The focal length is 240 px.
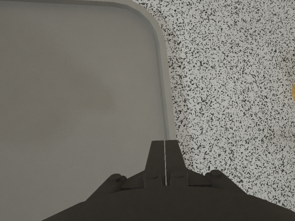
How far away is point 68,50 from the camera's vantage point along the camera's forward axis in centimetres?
22.2

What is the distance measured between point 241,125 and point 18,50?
0.230 metres

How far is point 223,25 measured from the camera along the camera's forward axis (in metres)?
0.268

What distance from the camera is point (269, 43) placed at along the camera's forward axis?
28.1cm

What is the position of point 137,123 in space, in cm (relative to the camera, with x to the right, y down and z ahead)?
(-0.9, 1.3, 23.0)

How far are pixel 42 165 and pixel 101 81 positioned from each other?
3.45 inches

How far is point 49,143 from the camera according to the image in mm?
211

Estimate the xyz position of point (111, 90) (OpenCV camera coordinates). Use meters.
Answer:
(-0.034, -0.019, 0.228)

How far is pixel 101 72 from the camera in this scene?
0.745ft

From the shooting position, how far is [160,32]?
23.6cm

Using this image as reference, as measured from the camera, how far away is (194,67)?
0.254 metres

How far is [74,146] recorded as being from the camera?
215mm

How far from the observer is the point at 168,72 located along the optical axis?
23.4cm

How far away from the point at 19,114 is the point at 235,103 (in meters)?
0.211

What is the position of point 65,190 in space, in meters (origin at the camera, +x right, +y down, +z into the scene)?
(-0.069, 0.068, 0.210)
